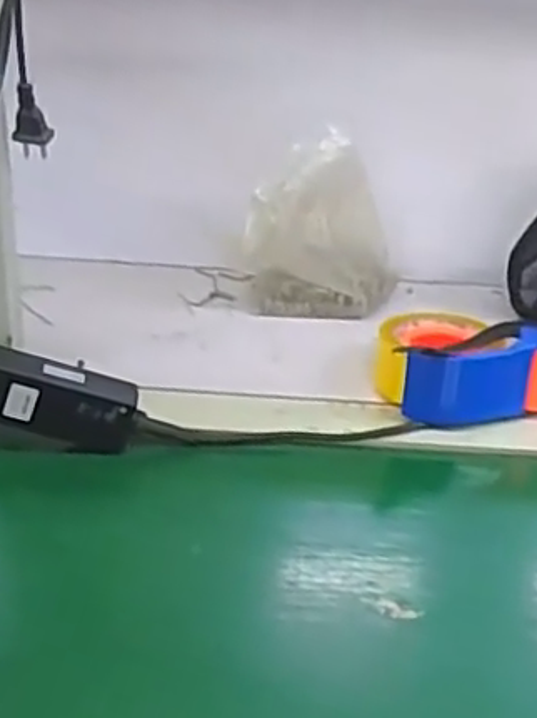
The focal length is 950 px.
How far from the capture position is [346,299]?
36.18 inches

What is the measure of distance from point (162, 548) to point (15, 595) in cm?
12.9

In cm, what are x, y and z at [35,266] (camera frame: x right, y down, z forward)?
(-22.3, -8.8, 90.5)

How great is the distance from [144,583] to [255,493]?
124 mm

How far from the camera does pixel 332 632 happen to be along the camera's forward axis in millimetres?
859

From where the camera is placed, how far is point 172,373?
2.712 feet

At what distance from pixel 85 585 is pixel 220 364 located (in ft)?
0.738

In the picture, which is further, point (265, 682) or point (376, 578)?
point (265, 682)

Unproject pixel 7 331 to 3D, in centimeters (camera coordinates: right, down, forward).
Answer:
(-19.9, -2.1, 72.1)

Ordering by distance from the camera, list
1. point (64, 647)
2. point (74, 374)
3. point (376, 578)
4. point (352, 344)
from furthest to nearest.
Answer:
point (352, 344) > point (64, 647) > point (74, 374) > point (376, 578)

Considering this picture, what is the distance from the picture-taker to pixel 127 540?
0.801 metres

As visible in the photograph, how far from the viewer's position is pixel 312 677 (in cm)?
85.6

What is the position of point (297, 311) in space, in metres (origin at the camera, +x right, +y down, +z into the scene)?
(0.028, -0.046, 0.919)

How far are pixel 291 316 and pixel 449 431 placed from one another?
210 millimetres

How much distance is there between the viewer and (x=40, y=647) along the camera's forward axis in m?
0.776

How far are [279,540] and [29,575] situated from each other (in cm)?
22.1

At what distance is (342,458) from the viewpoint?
0.830m

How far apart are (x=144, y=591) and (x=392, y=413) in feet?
0.867

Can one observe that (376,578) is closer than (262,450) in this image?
Yes

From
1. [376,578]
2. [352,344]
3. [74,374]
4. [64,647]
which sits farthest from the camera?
[352,344]

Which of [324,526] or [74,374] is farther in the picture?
[324,526]

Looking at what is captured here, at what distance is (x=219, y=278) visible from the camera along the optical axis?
0.981m

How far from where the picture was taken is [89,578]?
791 millimetres
